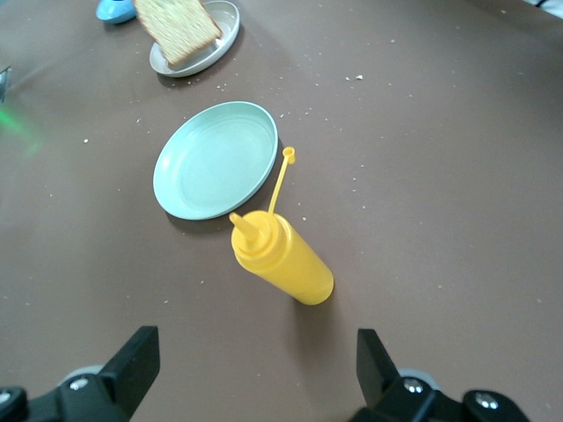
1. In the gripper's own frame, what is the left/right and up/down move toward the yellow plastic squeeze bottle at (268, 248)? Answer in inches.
It's 0.1 inches to the right and 1.1 inches up.
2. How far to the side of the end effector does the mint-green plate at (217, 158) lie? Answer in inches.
Probably 3.3 inches to the left.
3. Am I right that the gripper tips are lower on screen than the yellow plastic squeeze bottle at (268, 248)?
Yep.
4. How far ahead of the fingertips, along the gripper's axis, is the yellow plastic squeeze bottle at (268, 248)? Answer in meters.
Estimated 0.071 meters.
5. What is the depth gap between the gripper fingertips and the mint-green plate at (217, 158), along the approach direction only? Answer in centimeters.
Roughly 35.2 centimeters ahead of the tips.
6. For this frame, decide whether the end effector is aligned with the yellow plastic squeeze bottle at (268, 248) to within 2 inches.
yep
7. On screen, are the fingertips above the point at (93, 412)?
Yep.
